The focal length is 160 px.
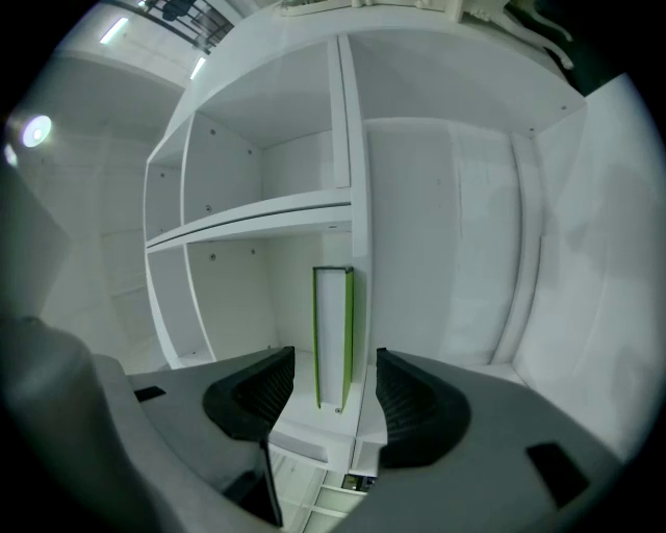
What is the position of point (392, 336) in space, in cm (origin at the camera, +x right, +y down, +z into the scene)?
(16.9, 19.9, 40.9)

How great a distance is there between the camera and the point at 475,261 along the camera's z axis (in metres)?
0.316

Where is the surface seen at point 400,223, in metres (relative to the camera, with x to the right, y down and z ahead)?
(0.160, -0.104, 0.353)

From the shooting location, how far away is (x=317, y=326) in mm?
140

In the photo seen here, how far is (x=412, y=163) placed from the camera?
0.315 meters

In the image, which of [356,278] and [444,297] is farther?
[444,297]

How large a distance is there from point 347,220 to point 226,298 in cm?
33.3

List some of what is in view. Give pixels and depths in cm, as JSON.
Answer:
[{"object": "book", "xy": [333, 333], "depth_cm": 13.7}]

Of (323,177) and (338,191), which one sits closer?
(338,191)

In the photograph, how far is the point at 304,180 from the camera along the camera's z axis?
1.250 feet

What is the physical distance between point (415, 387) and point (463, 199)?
1.390 feet

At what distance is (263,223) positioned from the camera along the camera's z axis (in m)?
0.172

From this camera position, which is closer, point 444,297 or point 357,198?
point 357,198

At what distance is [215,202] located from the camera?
28.0 cm

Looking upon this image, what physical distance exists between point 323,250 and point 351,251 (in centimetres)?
7.3

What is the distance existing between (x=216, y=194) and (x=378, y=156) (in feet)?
1.260

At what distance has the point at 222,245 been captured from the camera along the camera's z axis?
0.307 metres

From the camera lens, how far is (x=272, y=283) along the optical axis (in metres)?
0.467
